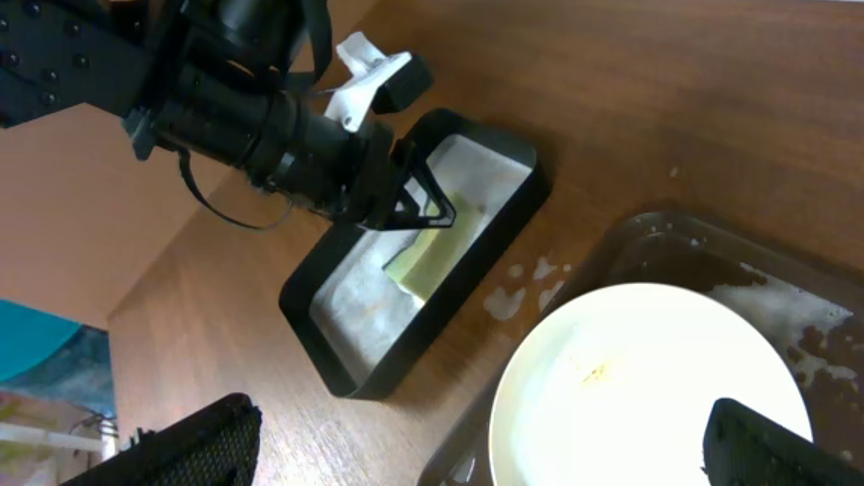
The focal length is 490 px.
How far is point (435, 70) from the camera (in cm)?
65.7
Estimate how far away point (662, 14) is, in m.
0.482
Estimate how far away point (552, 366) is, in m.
0.351
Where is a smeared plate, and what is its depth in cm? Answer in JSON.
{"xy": [623, 369], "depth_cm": 32.6}
